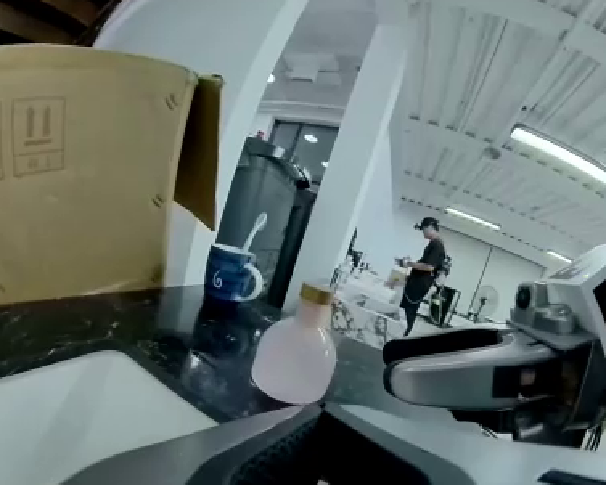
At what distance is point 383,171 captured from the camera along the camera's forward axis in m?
4.130

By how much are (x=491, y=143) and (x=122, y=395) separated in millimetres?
3730

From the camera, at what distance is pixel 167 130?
26.5cm

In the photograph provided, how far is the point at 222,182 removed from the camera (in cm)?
71.6

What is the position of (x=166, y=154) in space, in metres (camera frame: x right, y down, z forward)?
(-0.168, -0.112, 0.279)

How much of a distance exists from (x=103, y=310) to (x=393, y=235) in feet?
14.842

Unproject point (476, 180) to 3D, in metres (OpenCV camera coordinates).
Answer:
(2.893, -1.142, 3.547)

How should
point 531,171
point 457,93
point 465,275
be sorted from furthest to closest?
point 465,275 > point 531,171 > point 457,93

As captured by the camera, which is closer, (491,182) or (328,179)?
(328,179)

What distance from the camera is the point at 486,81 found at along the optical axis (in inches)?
68.03

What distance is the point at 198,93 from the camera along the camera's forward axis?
299mm

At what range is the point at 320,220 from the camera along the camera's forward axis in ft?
4.734

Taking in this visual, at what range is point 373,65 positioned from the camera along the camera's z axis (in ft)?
4.720

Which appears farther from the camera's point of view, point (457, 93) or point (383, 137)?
point (457, 93)

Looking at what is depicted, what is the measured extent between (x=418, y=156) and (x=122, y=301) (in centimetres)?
434.9

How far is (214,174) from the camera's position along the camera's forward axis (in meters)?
0.368

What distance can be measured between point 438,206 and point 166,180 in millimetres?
4648

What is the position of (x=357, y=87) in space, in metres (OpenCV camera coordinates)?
(0.338, -1.020, 1.455)

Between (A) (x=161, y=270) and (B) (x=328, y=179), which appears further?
(B) (x=328, y=179)

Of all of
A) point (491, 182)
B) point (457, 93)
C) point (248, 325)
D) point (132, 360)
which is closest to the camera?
point (132, 360)

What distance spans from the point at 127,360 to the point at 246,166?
0.855m

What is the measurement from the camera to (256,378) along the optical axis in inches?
7.69

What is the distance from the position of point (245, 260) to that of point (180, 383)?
21.0cm
